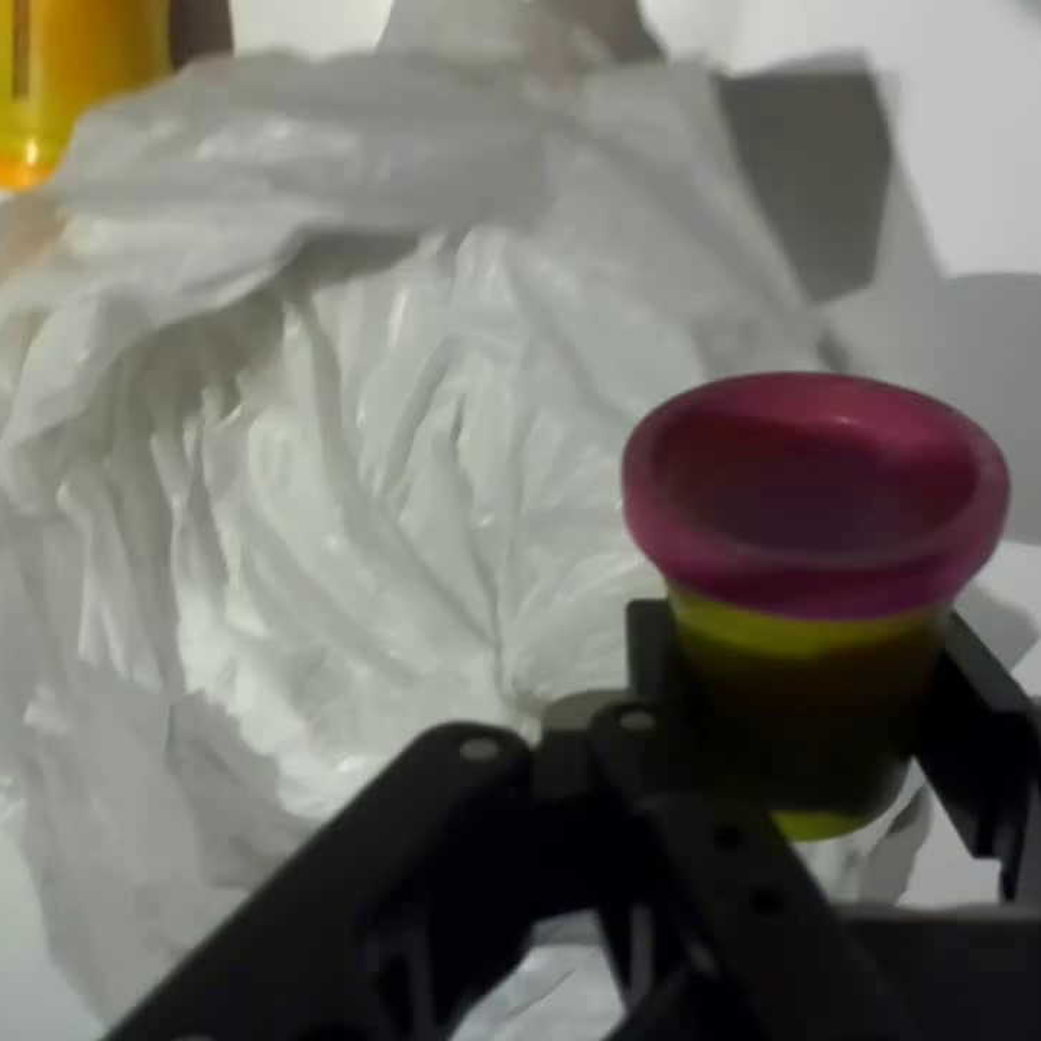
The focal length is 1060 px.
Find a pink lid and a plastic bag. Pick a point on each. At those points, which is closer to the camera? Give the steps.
Pink lid: at (813, 479), depth ≈ 15.1 cm
Plastic bag: at (273, 366), depth ≈ 28.9 cm
Compare the depths: 15.1 < 28.9
Closer: pink lid
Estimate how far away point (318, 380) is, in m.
0.289
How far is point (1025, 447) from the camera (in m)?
0.260
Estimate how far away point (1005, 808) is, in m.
0.133
